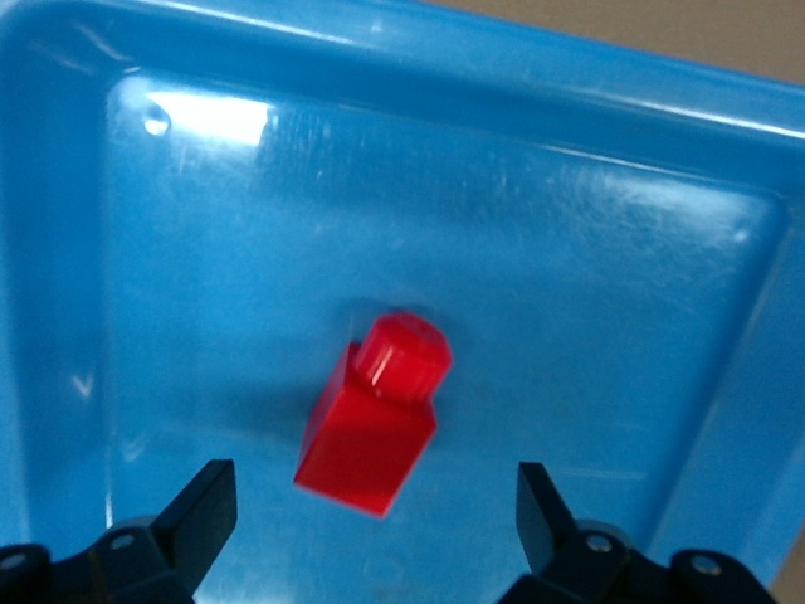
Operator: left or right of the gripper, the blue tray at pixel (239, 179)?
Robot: Left
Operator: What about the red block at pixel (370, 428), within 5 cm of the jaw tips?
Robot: Yes
